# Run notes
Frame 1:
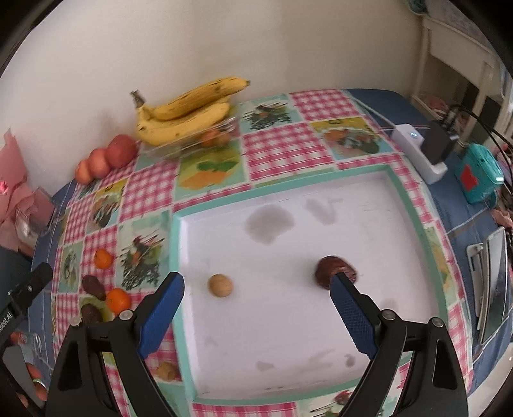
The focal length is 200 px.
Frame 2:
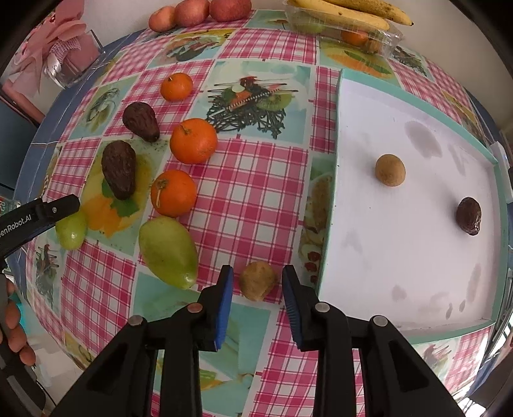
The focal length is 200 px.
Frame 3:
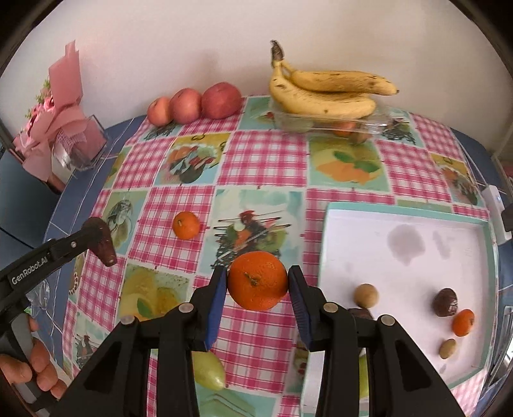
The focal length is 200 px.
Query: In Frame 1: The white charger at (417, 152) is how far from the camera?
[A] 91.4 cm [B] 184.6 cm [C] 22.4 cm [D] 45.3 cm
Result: [C] 22.4 cm
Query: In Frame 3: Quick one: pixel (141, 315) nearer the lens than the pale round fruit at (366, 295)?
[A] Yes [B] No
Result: [B] No
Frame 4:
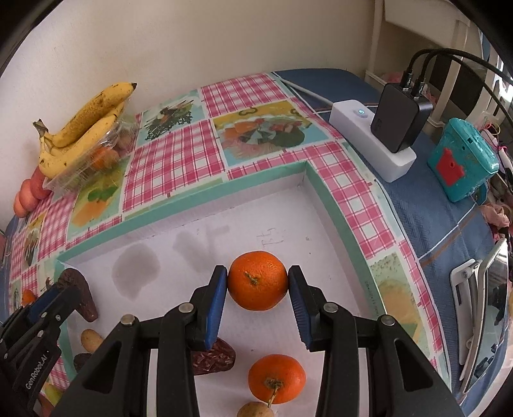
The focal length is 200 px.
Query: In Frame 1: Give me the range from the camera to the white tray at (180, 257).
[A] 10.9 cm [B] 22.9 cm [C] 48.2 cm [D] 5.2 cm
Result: [B] 22.9 cm
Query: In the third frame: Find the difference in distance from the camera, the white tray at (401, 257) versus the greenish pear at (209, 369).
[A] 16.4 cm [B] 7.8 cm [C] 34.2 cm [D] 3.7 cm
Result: [D] 3.7 cm
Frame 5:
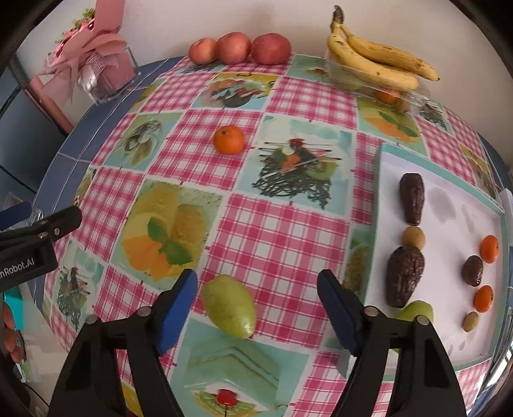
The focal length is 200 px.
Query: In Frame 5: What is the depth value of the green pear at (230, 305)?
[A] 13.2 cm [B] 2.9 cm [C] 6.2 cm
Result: [A] 13.2 cm
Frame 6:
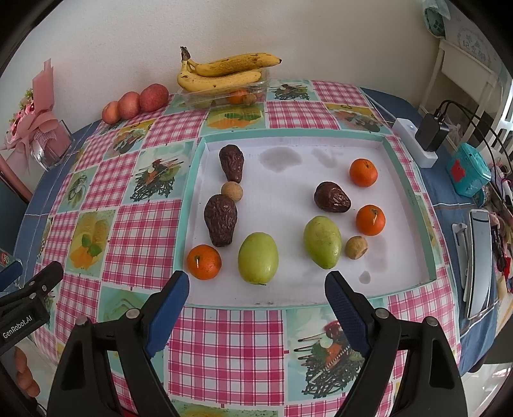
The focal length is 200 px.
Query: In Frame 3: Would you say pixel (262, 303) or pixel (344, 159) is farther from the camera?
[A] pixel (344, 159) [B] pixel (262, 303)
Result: [A] pixel (344, 159)
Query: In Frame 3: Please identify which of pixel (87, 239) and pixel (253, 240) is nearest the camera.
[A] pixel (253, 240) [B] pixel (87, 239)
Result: [B] pixel (87, 239)
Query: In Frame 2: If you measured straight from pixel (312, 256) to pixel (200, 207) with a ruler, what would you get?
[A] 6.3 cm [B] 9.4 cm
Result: [B] 9.4 cm
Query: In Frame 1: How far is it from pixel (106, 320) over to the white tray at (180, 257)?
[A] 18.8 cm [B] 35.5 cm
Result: [A] 18.8 cm
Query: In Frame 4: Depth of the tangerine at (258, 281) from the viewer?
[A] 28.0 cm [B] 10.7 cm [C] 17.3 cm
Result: [B] 10.7 cm
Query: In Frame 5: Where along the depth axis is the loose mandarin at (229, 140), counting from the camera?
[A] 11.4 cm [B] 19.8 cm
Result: [B] 19.8 cm
